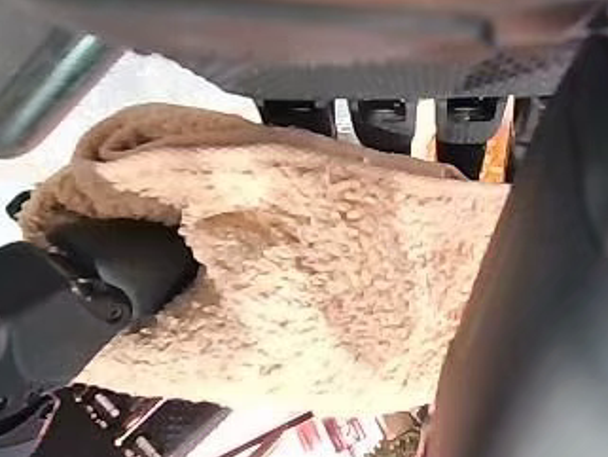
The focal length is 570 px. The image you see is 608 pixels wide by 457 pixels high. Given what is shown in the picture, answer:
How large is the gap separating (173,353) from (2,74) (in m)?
0.116

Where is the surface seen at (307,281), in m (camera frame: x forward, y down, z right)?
(0.105, 0.010, 0.001)

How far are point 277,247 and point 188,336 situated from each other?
2.7 centimetres

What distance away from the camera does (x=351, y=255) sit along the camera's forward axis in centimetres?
10.5

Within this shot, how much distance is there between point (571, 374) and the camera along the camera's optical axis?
59mm

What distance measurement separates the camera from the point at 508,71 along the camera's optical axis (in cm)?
7.0

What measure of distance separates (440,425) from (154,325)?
0.062 m

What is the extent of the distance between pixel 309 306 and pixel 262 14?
0.058m

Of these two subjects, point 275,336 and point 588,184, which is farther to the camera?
point 275,336

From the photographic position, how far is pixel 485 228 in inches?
4.38

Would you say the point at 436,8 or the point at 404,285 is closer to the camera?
the point at 436,8

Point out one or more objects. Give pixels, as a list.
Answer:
- cloth (302, 287)

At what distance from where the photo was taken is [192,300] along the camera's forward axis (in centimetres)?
11.6

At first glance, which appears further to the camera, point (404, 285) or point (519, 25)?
point (404, 285)

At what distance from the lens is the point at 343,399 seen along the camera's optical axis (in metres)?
0.119

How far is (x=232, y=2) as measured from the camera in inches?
2.38

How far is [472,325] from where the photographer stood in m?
0.075

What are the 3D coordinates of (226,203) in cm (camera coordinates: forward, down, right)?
(10.7, -0.4, -1.4)
